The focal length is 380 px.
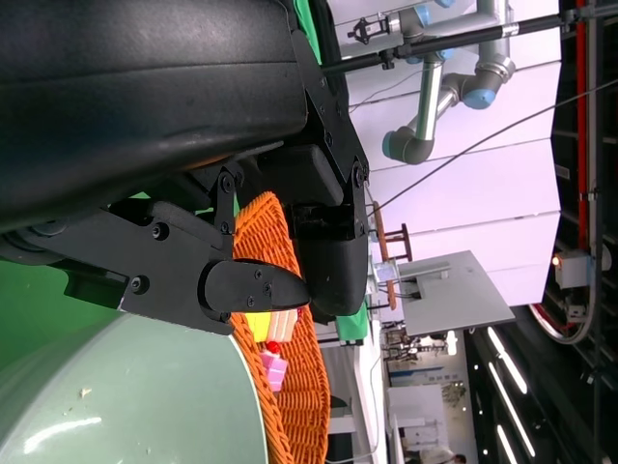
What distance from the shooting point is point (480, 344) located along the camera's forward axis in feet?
18.846

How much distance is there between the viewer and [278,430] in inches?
11.81

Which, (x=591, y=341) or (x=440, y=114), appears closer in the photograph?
(x=440, y=114)

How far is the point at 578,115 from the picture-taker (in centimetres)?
381.6

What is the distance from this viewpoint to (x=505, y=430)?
19.565ft

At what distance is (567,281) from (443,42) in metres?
4.984

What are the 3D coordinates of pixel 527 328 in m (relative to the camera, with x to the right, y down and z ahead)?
(3.190, 1.426, 5.612)

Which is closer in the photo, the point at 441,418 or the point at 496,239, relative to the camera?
the point at 496,239

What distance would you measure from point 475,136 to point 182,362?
7.020 feet

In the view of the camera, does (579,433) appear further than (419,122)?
Yes

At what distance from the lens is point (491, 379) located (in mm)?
5799

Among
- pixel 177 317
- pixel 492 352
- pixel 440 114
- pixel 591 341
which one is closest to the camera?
pixel 177 317

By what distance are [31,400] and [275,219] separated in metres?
0.324

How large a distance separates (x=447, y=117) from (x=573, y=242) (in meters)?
3.692

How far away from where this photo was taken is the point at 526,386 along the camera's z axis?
18.708 feet

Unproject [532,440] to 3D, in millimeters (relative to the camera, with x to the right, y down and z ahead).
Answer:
(3438, 3274, 5888)

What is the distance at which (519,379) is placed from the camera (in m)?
5.729

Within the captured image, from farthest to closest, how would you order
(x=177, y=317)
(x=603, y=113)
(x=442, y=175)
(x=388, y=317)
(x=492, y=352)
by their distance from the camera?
(x=492, y=352) → (x=603, y=113) → (x=388, y=317) → (x=442, y=175) → (x=177, y=317)

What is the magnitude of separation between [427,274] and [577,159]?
3525 mm

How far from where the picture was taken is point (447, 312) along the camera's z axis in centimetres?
136.9

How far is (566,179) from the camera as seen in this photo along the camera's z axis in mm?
4441

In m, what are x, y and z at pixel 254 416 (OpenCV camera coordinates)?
(-0.041, 0.123, 0.252)

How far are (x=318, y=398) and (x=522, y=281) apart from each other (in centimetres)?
235.0
